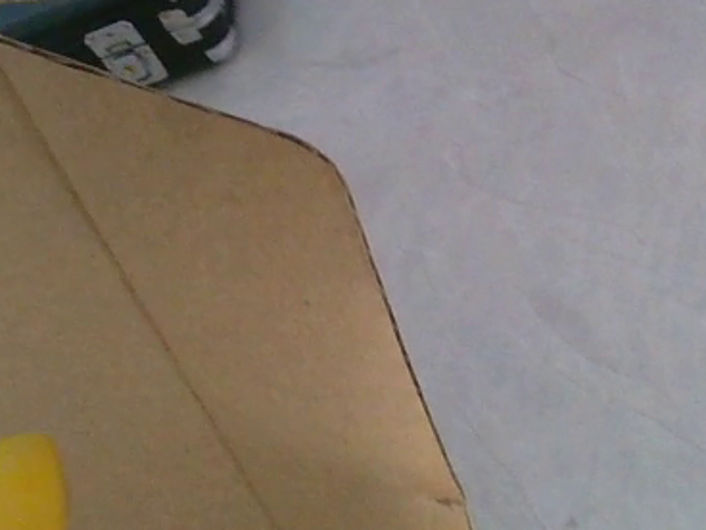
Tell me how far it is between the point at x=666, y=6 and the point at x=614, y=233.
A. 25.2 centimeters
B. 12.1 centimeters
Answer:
B
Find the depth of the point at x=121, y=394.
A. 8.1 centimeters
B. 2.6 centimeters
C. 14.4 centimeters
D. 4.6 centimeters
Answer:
C
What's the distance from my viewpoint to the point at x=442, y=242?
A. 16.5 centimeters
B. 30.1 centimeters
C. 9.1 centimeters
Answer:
B
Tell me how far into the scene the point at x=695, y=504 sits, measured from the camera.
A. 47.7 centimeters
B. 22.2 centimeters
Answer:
B
